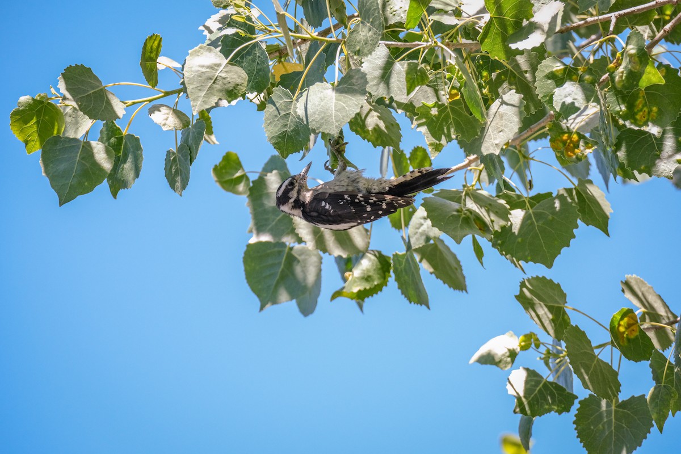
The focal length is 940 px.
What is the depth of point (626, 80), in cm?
65.0
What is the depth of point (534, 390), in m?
0.802
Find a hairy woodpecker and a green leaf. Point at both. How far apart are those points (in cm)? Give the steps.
Hairy woodpecker: pixel (353, 195), depth ≈ 77.6 cm
Green leaf: pixel (268, 205), depth ≈ 80.2 cm
Offset across the image ≈ 7.3 cm
Depth offset = 80.2 - 77.6 = 2.6 cm
Total distance = √(offset across the image² + depth offset²) = √(7.3² + 2.6²) = 7.7 cm
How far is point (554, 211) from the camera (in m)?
0.740
